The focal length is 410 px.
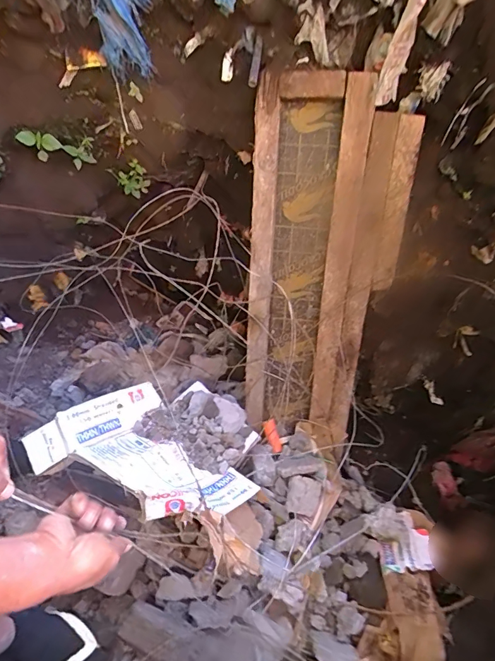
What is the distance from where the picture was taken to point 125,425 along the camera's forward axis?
879 millimetres

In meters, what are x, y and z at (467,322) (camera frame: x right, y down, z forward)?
(0.496, -0.018, 0.924)

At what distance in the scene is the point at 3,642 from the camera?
25.11 inches

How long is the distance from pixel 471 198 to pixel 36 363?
40.29 inches

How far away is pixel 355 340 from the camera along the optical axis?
0.883m

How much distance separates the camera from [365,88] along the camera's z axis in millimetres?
690

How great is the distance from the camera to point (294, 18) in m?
0.671

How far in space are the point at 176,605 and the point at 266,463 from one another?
1.056 feet

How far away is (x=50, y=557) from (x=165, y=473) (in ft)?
1.319

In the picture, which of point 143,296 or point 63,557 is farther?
point 143,296

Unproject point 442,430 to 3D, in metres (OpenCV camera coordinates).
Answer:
(0.564, 0.290, 1.187)

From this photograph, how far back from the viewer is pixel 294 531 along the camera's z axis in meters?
0.879

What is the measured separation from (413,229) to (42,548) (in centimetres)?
82.2

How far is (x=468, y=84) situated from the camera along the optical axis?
26.89 inches

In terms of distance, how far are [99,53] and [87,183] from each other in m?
0.278

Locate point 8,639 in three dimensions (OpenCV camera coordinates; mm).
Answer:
(-379, 489, 649)

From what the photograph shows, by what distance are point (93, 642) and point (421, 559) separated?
66.5 cm

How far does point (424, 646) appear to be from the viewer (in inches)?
31.18

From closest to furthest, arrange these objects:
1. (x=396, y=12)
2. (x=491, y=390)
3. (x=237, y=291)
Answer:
1. (x=396, y=12)
2. (x=491, y=390)
3. (x=237, y=291)

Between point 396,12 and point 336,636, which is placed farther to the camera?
point 336,636

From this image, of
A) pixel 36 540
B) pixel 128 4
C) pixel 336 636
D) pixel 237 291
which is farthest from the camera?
pixel 237 291

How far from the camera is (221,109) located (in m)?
0.813

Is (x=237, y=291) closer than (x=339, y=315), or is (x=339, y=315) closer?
(x=339, y=315)
